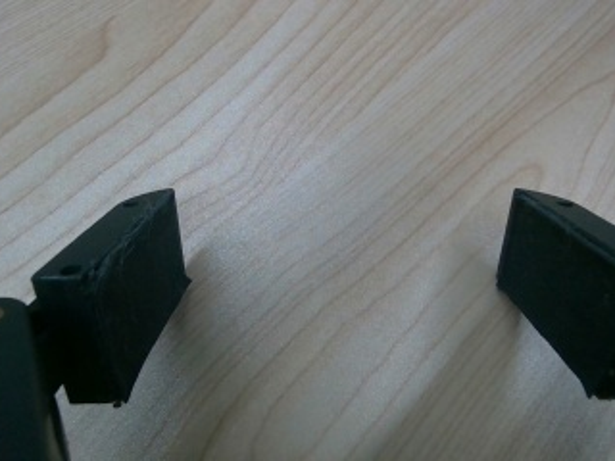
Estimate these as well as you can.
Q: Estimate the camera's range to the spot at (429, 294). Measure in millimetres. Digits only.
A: 104
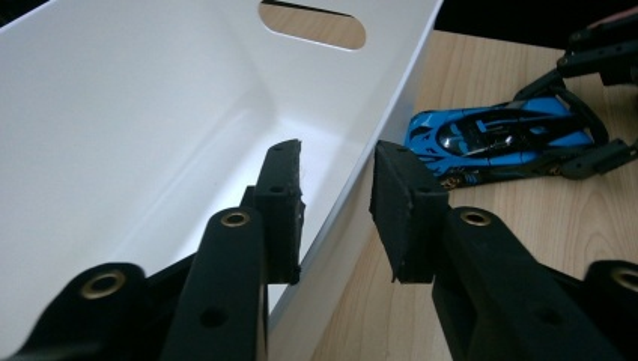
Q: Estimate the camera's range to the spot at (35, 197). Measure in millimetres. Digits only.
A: 190
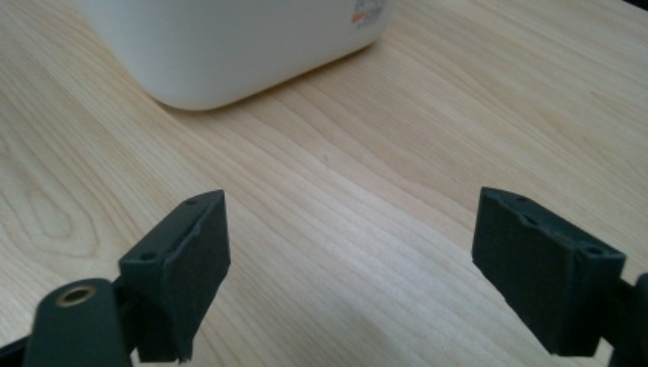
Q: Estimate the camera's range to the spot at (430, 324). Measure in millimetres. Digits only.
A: 138
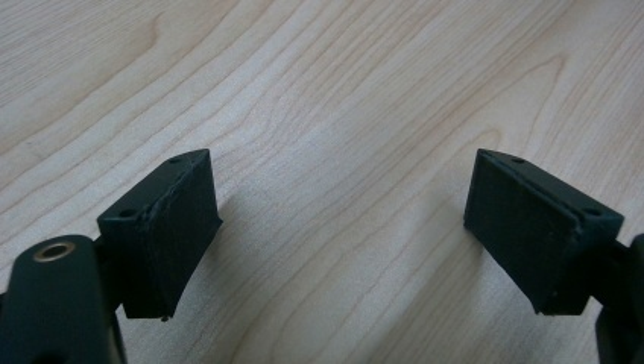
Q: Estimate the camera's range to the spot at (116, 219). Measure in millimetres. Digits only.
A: 62
